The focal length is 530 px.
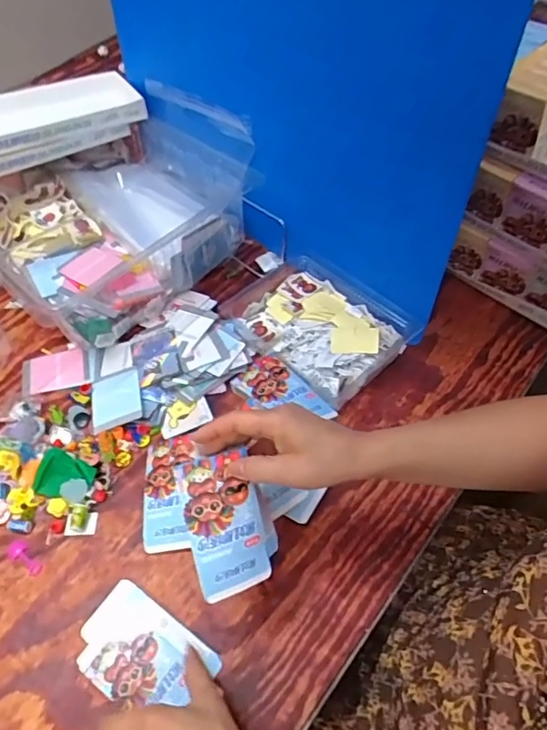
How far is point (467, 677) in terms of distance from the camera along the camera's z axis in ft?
1.32

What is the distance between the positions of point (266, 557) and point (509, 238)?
475 mm

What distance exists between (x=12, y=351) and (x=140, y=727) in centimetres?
50.3

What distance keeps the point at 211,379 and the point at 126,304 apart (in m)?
0.16

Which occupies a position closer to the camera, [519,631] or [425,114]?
[519,631]

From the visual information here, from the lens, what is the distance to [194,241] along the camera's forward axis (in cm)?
73.2

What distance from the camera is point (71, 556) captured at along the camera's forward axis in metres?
0.56

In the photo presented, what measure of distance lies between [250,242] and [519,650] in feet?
2.21

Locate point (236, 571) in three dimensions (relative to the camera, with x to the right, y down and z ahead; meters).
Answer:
(-0.033, 0.180, 0.463)

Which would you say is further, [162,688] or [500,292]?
[500,292]

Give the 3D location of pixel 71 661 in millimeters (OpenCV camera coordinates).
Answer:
(-193, 284, 506)

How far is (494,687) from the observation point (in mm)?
299

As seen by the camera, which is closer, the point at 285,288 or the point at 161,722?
the point at 161,722

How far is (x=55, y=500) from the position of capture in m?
0.59

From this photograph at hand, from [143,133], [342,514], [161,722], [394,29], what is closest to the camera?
[394,29]

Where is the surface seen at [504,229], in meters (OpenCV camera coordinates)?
(0.282, -0.166, 0.648)

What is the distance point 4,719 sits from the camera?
0.48m

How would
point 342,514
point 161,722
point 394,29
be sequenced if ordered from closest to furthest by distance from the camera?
point 394,29
point 161,722
point 342,514

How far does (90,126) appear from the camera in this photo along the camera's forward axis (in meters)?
0.82

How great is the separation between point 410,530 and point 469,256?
1.251 feet

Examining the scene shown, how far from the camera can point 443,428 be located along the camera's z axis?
44.9 centimetres

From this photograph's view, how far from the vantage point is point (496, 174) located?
0.61m

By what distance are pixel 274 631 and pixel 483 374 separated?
1.297 feet
